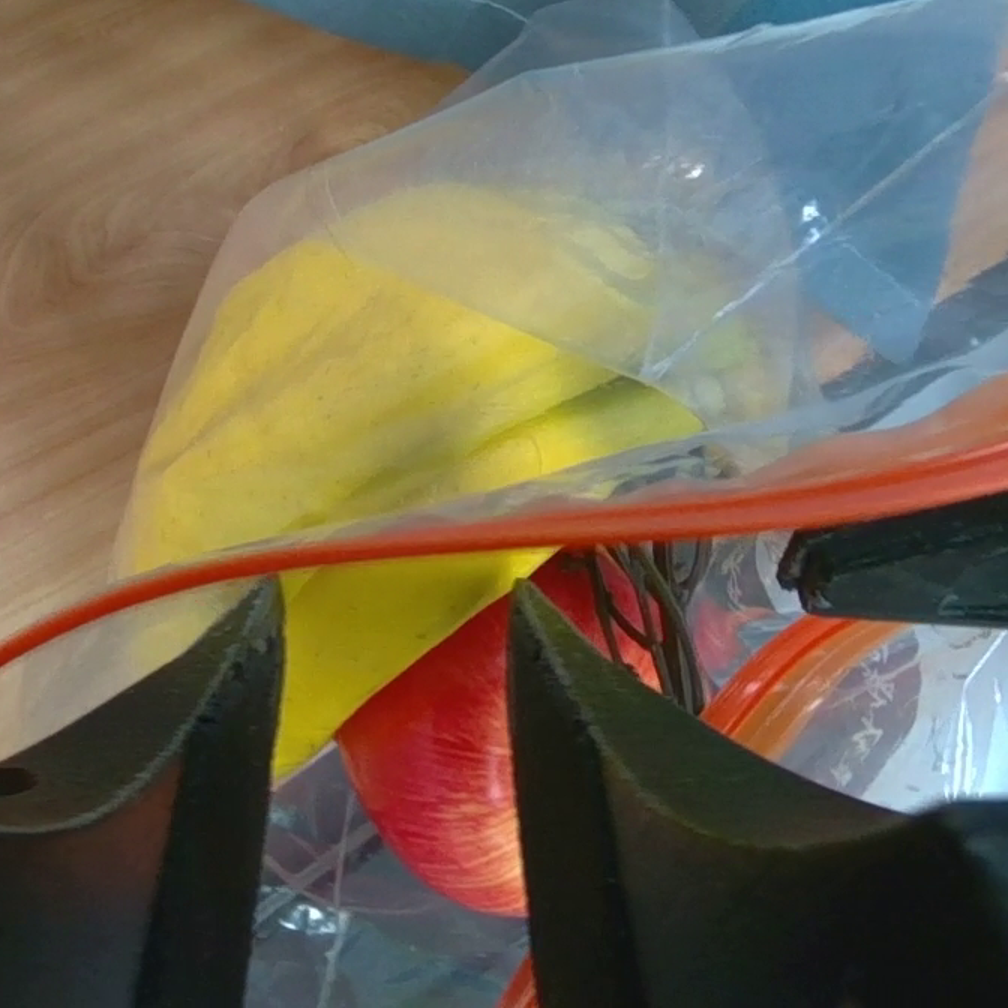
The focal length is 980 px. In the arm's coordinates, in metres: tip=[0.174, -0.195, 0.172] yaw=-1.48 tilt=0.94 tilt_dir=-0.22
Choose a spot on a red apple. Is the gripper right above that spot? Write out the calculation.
Red apple: pixel (423, 740)
Spot straight below the gripper: (395, 601)
Offset right in the picture ≈ 0.009 m
Offset up in the picture ≈ -0.025 m
Picture right, in the arm's axes = (cos(yaw), sin(yaw)) = (cos(-1.48), sin(-1.48)) = (0.091, -0.996)
Picture up, in the arm's axes = (-sin(yaw), cos(yaw)) = (0.996, 0.091)
Move = offset right · picture right + offset up · picture up = 0.009 · (0.091, -0.996) + (-0.025) · (0.996, 0.091) = (-0.024, -0.011) m
Target = tip + move = (0.174, -0.195) + (-0.024, -0.011) = (0.150, -0.206) m
Distance to move = √((-0.024)² + (-0.011)²) = 0.026 m
Lined up (within 0.02 m)? 0.026 ≥ 0.02, so no
